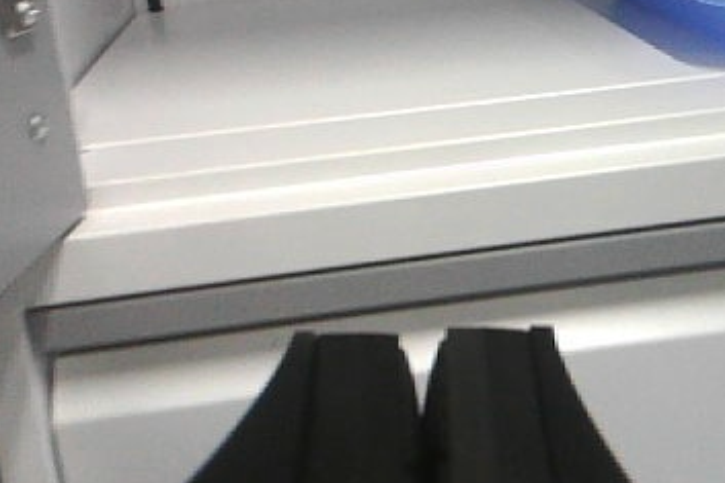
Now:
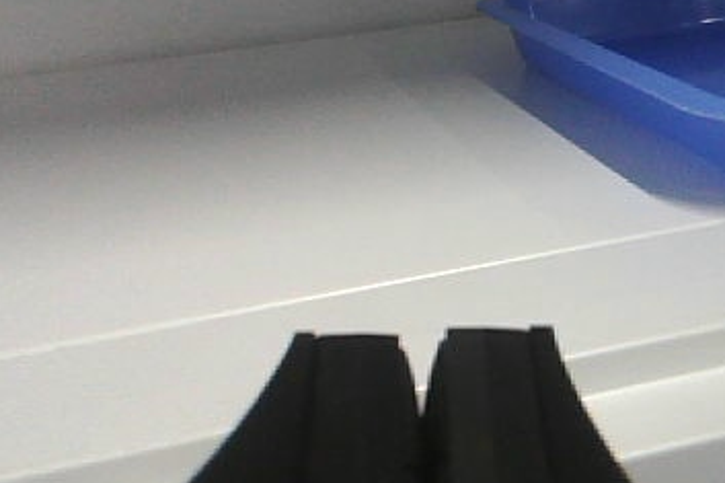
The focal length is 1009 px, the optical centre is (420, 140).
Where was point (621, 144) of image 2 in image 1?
[672, 37]
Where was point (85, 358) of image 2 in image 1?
[323, 127]
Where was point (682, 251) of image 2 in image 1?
[691, 87]
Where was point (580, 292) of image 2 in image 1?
[620, 103]
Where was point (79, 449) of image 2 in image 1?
[328, 156]
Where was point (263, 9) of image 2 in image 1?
out of view
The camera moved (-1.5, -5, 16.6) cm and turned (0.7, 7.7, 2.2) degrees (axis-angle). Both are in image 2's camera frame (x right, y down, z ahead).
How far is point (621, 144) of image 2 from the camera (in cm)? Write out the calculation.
Same point in image 1: (672, 37)
Lens distortion: small
Without the rotation = (672, 37) rotated by (-0.7, -7.7, -2.2) degrees = (528, 45)
Disparity in y = 45 - 144 = -99 px
Pixels from centre = 45 - 140 = -95 px
Depth = (focal length × move down - pixels from centre × move ahead) / disparity = (1009 × (-5) - (-95) × 16.6) / (-99) = (-5045 - (-1577)) / (-99) = -3468 / (-99) = 35.0 cm
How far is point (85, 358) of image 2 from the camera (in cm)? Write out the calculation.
Same point in image 1: (323, 127)
Lens distortion: small
Without the rotation = (323, 127) rotated by (-0.7, -7.7, -2.2) degrees = (183, 146)
Disparity in y = 146 - 358 = -212 px
Pixels from centre = 146 - 140 = 6 px
Depth = (focal length × move down - pixels from centre × move ahead) / disparity = (1009 × (-5) - 6 × 16.6) / (-212) = (-5045 - 99.6) / (-212) = -5144.6 / (-212) = 24.3 cm
